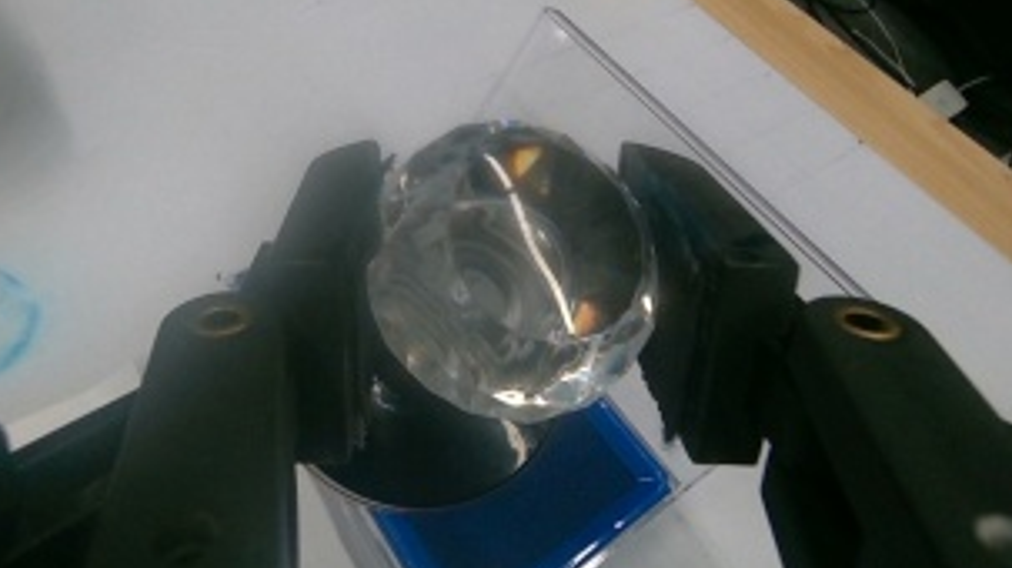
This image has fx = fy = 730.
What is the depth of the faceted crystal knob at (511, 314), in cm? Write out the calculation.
Real span ≈ 3.6 cm
Endpoints: (511, 125), (511, 419)
Span in the image = 419 − 125 = 294 px
Depth = focal length × real span / span in the image = 730 × 3.6 / 294 = 8.9 cm
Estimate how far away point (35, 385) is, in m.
0.225
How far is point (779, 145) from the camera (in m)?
0.357
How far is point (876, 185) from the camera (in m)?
0.350
